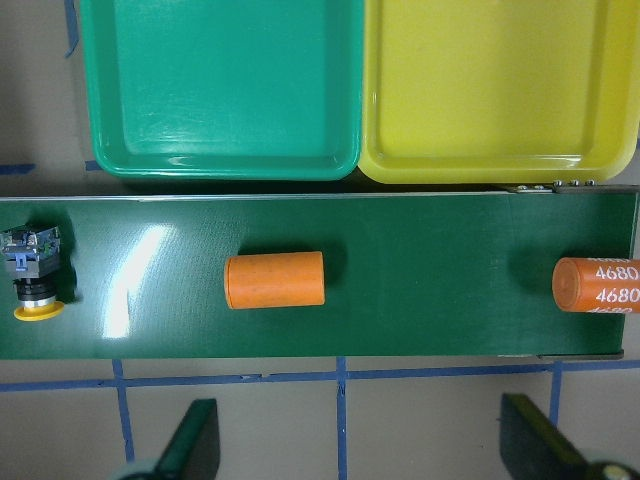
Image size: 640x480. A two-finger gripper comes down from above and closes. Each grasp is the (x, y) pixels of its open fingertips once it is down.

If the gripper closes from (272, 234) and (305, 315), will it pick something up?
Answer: Yes

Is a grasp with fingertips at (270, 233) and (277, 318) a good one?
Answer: Yes

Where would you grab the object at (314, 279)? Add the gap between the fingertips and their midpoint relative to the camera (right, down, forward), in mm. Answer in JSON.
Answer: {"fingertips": [[274, 240], [279, 310]], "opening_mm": 64, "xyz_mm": [-40, 32, 410]}

